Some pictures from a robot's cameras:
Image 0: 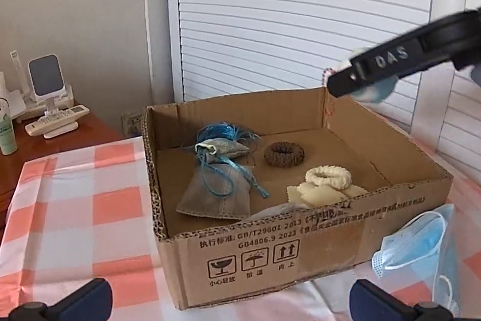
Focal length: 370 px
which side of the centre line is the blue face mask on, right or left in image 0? Right
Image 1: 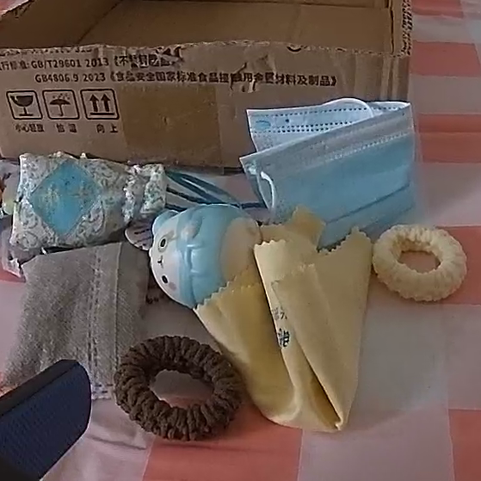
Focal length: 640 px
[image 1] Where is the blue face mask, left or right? Right
